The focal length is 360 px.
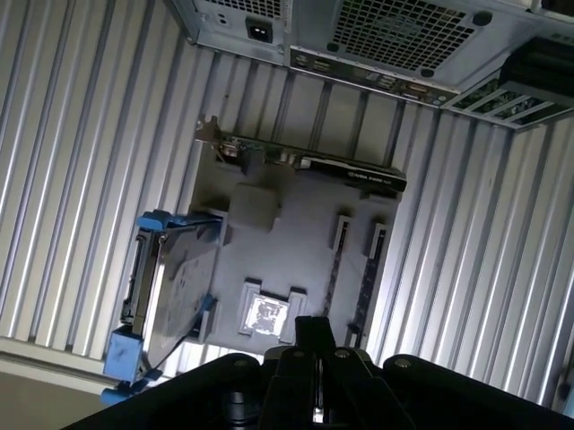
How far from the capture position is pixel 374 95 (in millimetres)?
363

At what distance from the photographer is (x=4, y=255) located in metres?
0.36

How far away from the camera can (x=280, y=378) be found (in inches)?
3.66

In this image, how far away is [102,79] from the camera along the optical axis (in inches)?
14.22

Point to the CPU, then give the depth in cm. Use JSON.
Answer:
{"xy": [268, 314], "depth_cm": 35.0}

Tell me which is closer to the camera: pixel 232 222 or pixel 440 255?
pixel 232 222

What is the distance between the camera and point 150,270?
8.41 inches

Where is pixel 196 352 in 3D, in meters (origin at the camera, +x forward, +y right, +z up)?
(0.370, -0.095, -0.141)

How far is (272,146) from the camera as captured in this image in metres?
0.29

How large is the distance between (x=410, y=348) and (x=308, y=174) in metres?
0.22

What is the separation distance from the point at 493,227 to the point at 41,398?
20.14 inches

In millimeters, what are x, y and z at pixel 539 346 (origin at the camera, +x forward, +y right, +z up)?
(375, 270, -137)

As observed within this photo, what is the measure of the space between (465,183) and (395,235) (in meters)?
0.09

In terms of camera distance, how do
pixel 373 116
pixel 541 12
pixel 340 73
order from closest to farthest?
pixel 541 12 < pixel 340 73 < pixel 373 116

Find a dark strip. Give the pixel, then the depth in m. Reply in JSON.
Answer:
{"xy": [366, 273], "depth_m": 0.354}

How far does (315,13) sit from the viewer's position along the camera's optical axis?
252 millimetres

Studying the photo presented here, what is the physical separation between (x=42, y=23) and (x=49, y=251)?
234mm

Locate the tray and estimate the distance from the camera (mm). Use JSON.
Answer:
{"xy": [296, 205], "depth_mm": 358}

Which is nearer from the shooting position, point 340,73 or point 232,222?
point 232,222

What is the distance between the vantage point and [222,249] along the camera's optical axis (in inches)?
14.07
